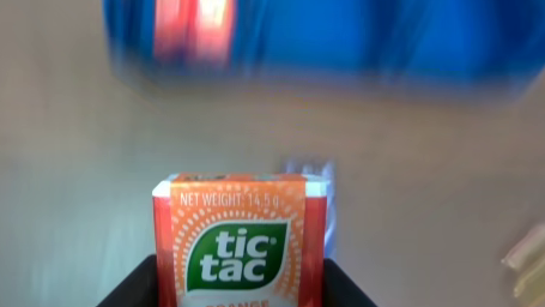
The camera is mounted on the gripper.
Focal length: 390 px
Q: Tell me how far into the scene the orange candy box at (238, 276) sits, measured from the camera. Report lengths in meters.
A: 0.077 m.
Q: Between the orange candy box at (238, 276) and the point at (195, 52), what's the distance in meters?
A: 0.241 m.
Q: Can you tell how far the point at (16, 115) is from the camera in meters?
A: 0.268 m.
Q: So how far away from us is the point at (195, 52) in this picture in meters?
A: 0.289 m.
